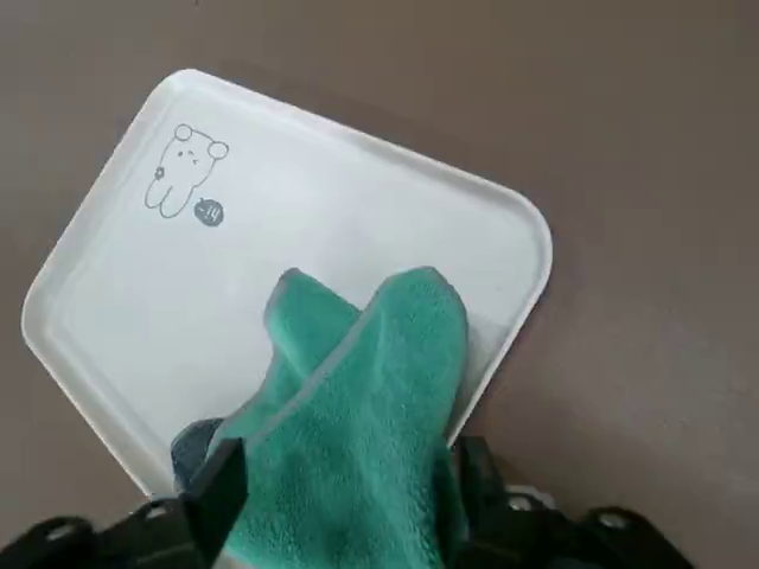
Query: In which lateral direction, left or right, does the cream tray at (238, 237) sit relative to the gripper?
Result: Left.
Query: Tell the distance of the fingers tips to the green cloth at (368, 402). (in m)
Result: 0.016 meters.
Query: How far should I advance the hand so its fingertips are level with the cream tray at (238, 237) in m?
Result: 0.126 meters.
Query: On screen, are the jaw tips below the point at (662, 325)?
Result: Yes.
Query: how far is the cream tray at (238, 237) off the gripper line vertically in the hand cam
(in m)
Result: Up 0.070 meters.
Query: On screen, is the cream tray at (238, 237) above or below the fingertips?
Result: Above.
